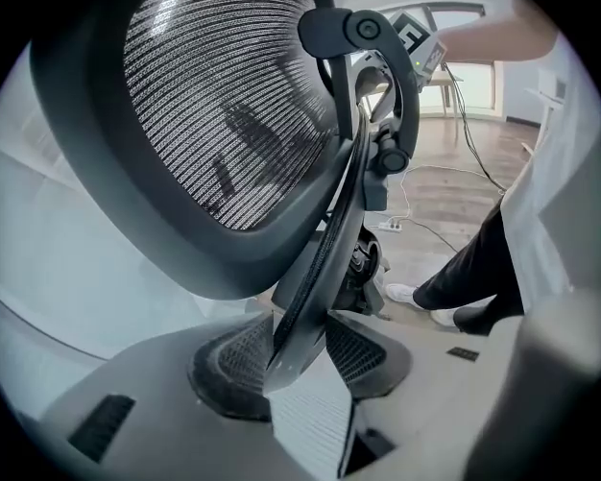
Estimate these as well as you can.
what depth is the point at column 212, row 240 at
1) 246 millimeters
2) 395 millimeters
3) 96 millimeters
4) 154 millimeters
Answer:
3
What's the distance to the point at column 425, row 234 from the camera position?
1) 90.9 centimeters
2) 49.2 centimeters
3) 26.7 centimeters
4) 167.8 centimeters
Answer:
1
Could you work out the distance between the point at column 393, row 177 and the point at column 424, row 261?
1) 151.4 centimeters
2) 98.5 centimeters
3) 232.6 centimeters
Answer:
2
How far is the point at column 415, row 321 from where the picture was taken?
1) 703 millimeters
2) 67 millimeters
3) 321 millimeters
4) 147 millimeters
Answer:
1
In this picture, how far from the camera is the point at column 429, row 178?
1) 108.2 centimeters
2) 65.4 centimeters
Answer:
1
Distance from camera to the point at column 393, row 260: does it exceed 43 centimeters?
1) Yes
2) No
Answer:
1
